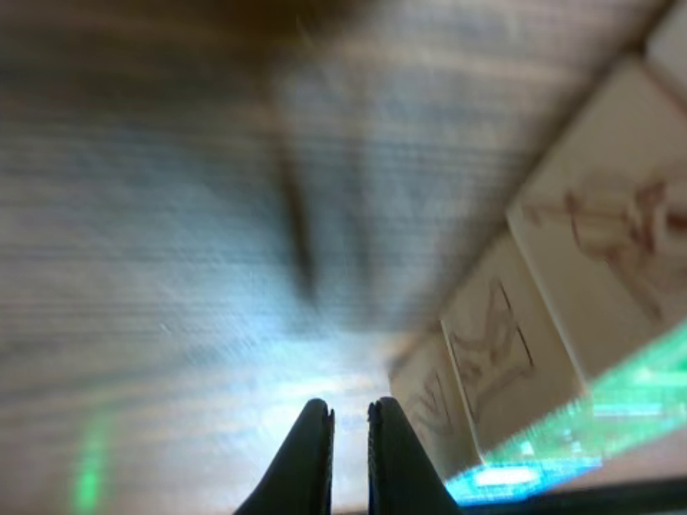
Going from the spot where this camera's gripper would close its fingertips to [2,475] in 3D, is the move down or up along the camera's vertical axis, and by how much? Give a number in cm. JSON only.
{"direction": "down", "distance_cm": 3.4}

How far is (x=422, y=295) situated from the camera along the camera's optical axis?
0.091 m

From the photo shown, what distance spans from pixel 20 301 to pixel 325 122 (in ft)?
0.199

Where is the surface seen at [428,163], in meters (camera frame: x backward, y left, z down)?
(-0.065, -0.012, -0.013)

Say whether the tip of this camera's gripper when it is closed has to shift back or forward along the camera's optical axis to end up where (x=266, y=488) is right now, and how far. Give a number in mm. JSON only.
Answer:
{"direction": "back", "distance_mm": 34}

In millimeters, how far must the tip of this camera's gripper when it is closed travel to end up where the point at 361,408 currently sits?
42

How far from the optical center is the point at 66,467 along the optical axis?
5.67 inches

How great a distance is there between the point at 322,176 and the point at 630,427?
60mm

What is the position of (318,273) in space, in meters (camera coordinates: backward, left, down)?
(-0.082, 0.004, 0.003)

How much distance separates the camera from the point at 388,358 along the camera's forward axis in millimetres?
111

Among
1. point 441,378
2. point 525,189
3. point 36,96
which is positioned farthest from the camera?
point 441,378

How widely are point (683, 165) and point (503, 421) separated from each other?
0.046 metres

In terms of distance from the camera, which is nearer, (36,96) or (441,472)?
(36,96)

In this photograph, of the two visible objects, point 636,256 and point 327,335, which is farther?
point 327,335

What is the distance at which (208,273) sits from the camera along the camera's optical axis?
0.078 metres

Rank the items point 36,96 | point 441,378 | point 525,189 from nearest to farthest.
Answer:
1. point 36,96
2. point 525,189
3. point 441,378

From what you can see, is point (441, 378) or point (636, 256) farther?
point (441, 378)

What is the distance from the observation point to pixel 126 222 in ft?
0.217

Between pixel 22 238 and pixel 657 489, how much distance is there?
0.401 metres

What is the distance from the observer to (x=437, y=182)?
0.222ft

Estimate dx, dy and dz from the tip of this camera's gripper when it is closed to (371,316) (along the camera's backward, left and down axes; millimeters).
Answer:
(0, -7, -22)

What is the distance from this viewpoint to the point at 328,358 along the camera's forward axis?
10.7 cm

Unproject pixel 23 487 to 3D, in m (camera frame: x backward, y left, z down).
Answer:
(-0.155, 0.108, 0.078)

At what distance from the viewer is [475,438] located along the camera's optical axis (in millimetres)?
80

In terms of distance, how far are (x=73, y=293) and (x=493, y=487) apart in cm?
8.5

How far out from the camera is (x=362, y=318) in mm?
95

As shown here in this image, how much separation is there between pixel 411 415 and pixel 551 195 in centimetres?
6.1
